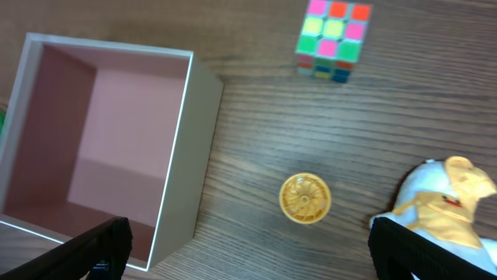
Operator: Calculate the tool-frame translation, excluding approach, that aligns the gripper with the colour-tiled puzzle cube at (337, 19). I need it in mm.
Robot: 82mm right, then 76mm up.
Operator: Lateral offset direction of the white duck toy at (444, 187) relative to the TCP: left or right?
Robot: Right.
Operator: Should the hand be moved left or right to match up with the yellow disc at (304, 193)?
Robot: Right.
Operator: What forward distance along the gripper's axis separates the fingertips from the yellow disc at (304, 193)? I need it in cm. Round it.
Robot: 14cm.
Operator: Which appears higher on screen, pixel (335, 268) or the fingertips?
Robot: The fingertips.
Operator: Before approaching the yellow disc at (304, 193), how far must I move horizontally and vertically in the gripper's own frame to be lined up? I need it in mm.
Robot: 58mm right, then 83mm down.
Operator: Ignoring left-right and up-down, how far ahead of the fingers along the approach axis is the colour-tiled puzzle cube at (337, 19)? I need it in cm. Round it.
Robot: 18cm.
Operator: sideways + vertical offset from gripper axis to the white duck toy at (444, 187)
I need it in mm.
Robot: 168mm right, then 54mm down.
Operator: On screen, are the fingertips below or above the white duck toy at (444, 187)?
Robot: Below.
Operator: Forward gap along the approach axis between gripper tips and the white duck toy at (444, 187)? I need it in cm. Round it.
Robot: 11cm.
